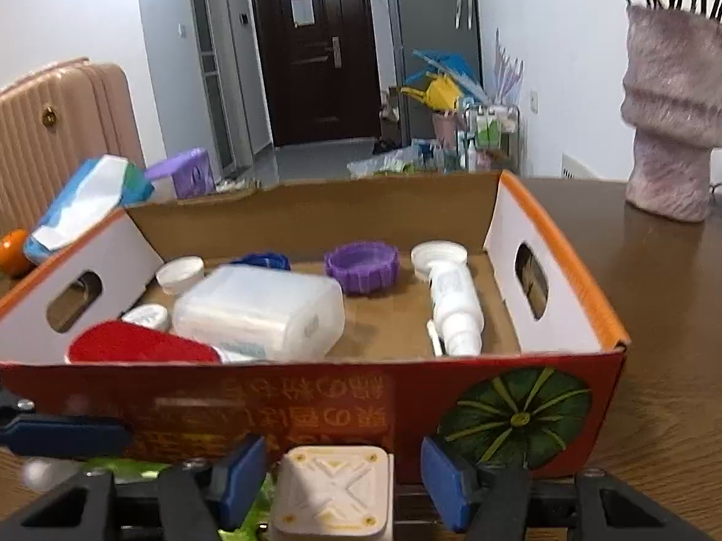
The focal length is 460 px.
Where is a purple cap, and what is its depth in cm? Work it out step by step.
Location: (365, 268)
Endpoints: (325, 270), (399, 266)
Apparent span = sqrt((399 - 325)^2 + (270 - 266)^2) = 74 px
Real span: about 5.1 cm
Depth = focal length * real span / apparent span = 460 * 5.1 / 74 = 31.7 cm
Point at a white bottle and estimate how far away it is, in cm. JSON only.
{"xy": [460, 323], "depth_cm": 24.0}
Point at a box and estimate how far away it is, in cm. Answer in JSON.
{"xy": [532, 401], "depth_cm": 15.1}
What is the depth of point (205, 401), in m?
0.167
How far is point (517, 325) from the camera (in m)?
0.260
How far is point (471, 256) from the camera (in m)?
0.353
